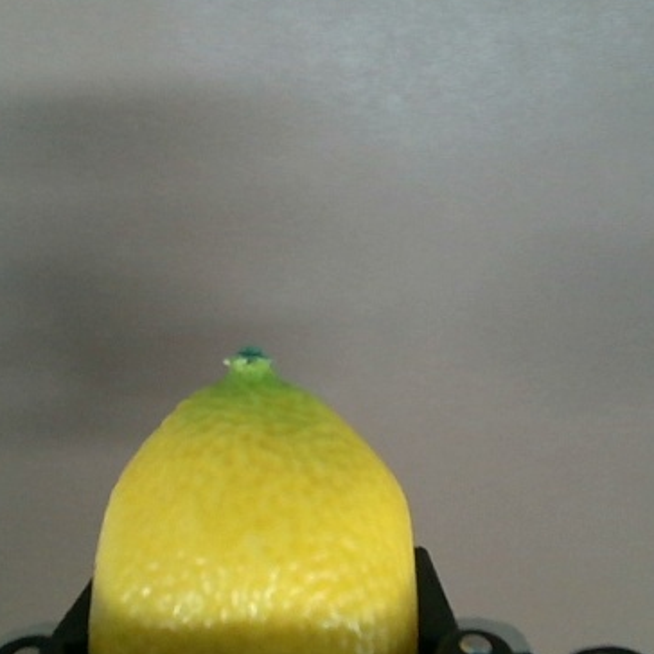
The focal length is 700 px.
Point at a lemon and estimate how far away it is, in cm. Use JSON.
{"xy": [257, 622], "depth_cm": 9.9}
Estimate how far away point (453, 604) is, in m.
0.380
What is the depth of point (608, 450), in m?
0.356
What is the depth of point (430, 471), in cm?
35.3
